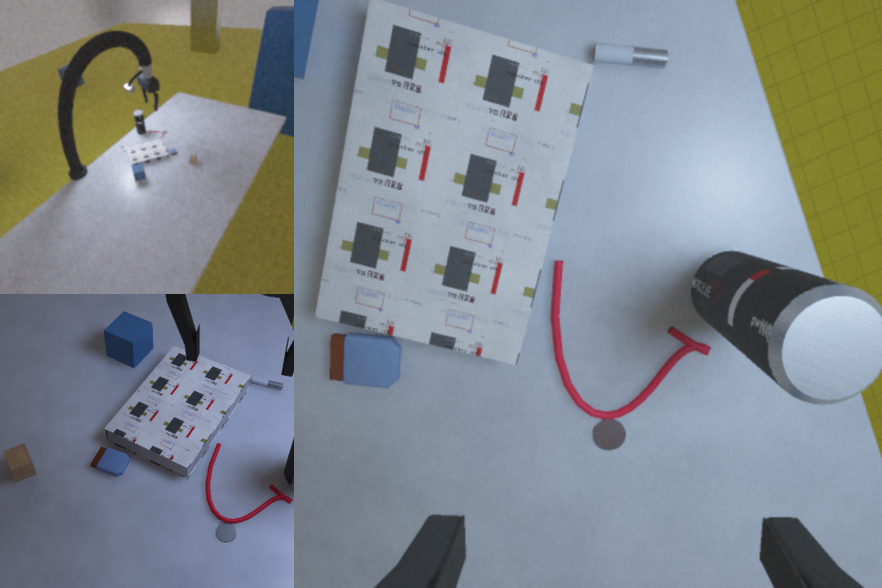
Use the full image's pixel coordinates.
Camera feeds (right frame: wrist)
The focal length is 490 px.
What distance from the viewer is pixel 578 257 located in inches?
12.74

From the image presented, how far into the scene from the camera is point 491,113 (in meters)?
0.278

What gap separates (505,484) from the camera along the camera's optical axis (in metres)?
0.354

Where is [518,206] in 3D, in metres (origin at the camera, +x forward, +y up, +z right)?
(0.290, 0.052, -0.041)

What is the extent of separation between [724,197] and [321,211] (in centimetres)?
26.1

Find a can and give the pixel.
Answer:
(794, 325)

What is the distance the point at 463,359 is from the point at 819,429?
26.3 centimetres

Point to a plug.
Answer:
[365, 359]

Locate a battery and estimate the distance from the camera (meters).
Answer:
(630, 55), 0.291 meters

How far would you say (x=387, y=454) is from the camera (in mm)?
344

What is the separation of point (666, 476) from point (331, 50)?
360mm

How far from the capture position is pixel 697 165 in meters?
0.316

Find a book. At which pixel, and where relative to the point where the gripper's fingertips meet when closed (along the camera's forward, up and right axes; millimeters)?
(448, 183), offset (149, 133, -89)

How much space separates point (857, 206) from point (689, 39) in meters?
0.807

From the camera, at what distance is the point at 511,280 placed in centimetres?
29.8

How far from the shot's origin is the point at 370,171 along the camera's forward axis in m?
0.281

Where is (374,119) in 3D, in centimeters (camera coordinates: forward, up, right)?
(27.6, 10.0, -12.2)

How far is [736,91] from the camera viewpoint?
0.308 meters

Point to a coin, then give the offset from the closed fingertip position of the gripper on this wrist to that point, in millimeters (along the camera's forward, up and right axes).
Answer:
(609,434), offset (212, -32, 8)
